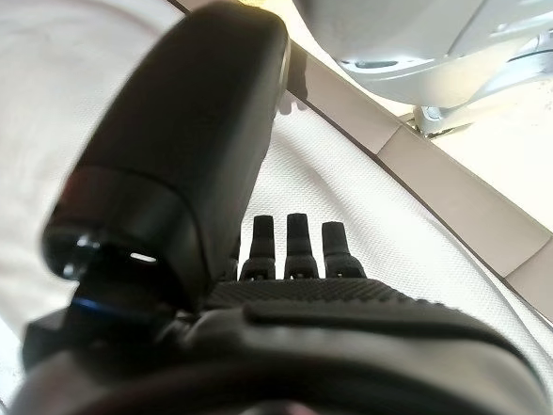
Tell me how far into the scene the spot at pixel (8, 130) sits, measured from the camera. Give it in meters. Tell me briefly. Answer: Depth: 0.308 metres.
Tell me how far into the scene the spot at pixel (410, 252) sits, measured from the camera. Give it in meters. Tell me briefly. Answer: Depth: 0.301 metres.
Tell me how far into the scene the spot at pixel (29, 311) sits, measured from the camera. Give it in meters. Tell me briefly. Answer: Depth: 0.361 metres.
